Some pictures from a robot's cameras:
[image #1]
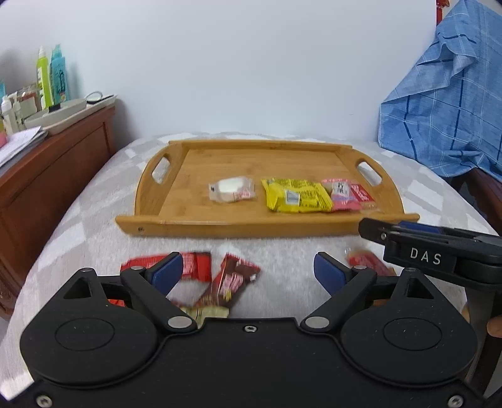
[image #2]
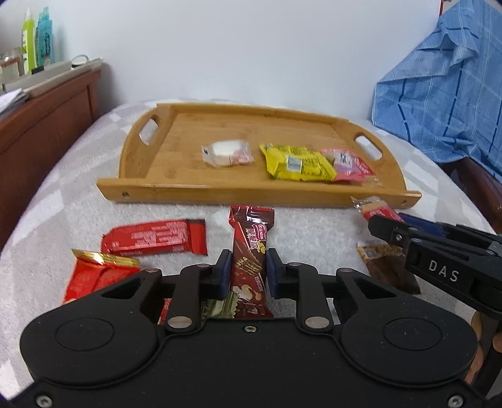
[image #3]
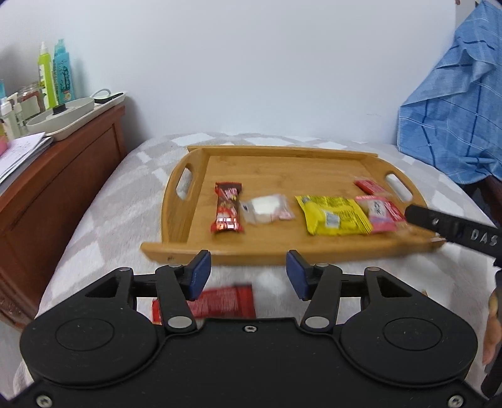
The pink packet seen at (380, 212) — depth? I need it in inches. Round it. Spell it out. ten inches
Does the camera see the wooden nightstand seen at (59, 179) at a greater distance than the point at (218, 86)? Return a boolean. false
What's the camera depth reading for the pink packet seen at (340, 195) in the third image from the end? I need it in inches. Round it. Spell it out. eleven inches
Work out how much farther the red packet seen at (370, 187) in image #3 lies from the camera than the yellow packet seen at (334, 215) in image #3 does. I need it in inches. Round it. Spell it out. three inches
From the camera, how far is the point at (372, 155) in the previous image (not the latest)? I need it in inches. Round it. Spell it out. fourteen inches
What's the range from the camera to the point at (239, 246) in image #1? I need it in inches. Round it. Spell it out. ten inches
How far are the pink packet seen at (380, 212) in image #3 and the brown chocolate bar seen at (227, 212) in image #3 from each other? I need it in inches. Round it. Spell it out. eight inches
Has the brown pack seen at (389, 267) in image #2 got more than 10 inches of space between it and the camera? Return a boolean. false
